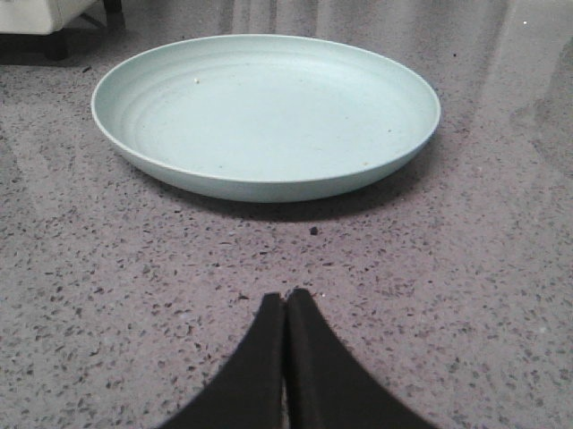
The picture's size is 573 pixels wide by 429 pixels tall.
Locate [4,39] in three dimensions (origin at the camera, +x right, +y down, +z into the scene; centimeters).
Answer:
(-23.2, -13.5, 35.9)

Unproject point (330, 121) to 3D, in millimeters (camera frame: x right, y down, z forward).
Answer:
(26, -54, 285)

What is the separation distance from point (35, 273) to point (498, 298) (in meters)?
0.19

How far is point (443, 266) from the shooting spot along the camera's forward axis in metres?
0.19

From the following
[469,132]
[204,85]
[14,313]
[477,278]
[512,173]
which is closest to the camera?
[14,313]

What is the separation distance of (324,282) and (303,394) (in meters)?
0.11

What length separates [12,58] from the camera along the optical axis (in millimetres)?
357

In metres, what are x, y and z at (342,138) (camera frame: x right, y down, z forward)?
(0.032, -0.041, 0.269)

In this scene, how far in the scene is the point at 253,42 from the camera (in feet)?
1.12

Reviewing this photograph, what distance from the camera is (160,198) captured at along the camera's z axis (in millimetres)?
221

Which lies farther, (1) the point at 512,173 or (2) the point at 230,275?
(1) the point at 512,173

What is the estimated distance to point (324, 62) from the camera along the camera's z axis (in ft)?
1.11

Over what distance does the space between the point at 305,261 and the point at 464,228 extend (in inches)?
3.20

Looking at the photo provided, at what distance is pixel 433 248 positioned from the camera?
0.20m

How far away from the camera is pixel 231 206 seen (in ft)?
0.72

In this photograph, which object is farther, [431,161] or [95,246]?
[431,161]

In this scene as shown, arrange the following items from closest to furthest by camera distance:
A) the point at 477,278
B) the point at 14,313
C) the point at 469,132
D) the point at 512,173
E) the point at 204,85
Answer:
the point at 14,313 → the point at 477,278 → the point at 512,173 → the point at 469,132 → the point at 204,85

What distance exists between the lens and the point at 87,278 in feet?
0.58

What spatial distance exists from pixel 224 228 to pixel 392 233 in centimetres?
7.9

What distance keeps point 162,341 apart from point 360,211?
0.11m

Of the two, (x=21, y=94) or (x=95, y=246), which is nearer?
(x=95, y=246)

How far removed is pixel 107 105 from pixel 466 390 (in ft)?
0.76

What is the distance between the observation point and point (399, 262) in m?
0.19
